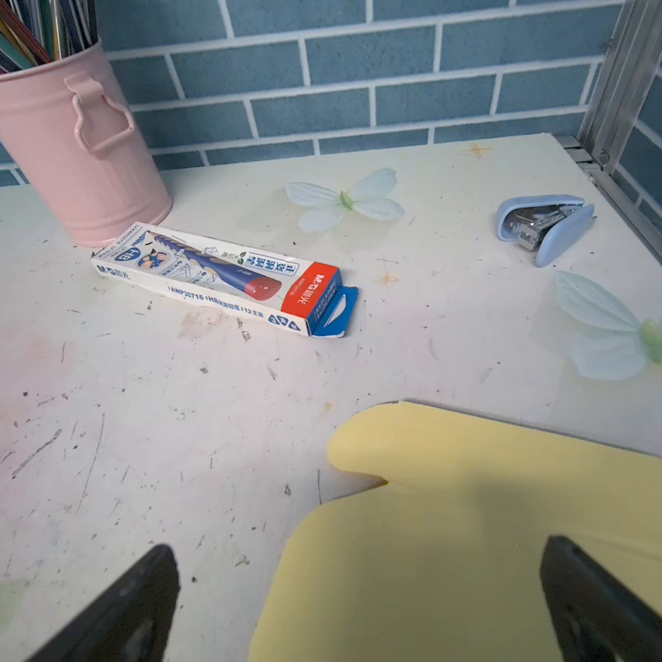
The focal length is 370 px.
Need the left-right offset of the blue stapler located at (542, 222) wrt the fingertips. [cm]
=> Right 13.2 centimetres
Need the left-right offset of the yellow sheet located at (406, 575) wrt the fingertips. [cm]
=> Right 2.2 centimetres
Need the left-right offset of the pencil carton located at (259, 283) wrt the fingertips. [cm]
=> Left 6.0 centimetres
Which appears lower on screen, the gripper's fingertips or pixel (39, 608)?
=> Pixel (39, 608)
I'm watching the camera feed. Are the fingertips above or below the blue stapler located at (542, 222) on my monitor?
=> Below
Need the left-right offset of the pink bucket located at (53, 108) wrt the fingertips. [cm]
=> Left 19.4 centimetres
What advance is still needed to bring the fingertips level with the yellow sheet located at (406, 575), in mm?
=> 33 millimetres
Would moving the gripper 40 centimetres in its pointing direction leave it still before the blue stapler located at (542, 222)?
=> No
